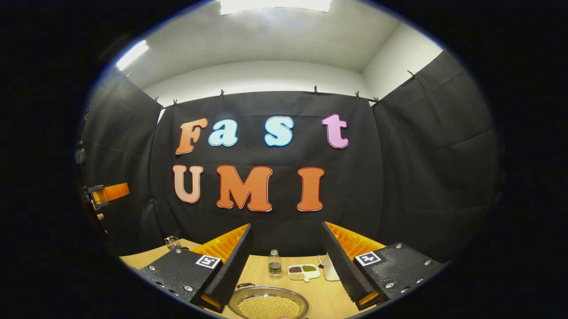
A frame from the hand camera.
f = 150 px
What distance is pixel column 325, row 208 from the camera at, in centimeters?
76.8
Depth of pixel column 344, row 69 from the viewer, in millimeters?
1549
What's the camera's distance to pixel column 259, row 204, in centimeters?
76.5
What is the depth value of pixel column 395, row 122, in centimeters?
72.9
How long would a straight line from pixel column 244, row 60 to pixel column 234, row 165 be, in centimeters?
203.1
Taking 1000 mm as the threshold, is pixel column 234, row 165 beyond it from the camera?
nope
